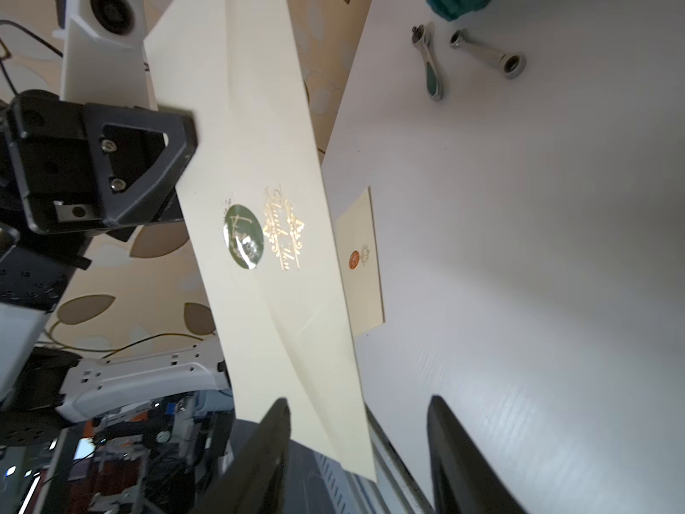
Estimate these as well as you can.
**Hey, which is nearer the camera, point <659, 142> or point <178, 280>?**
Point <659, 142>

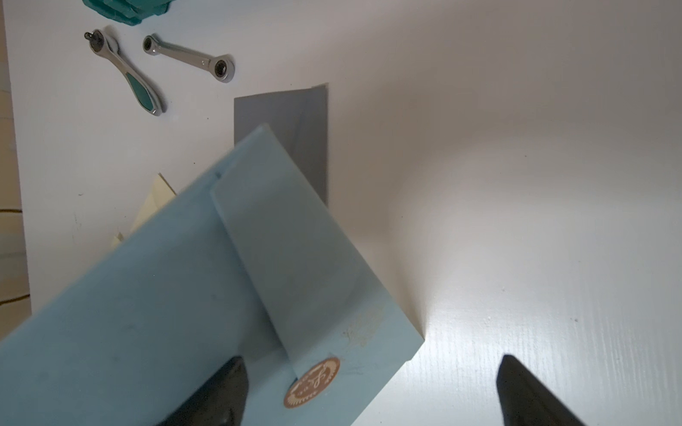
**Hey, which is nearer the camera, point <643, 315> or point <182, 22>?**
Point <643, 315>

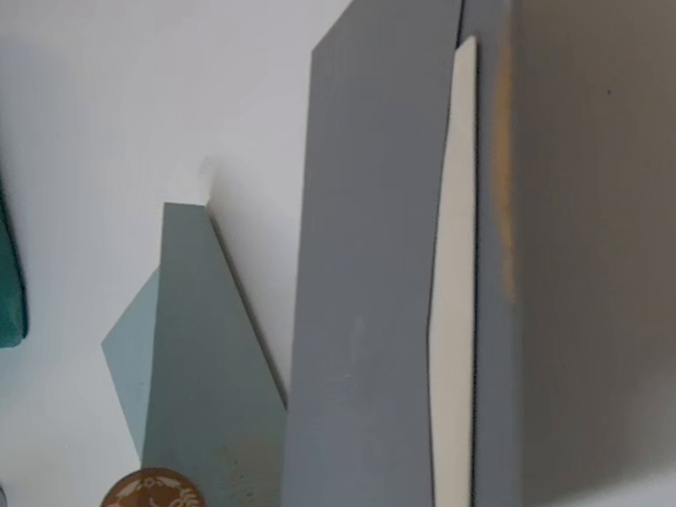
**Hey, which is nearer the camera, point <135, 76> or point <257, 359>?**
Point <257, 359>

